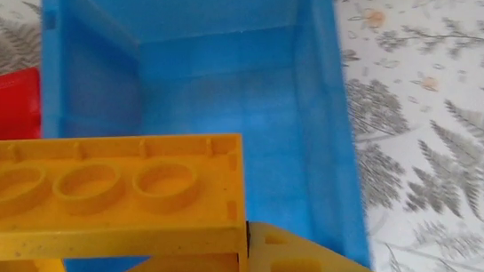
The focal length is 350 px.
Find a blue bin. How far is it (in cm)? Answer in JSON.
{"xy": [194, 34], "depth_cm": 28.0}
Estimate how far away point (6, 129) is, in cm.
28.2
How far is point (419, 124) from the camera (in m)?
0.265
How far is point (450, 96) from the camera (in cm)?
26.5
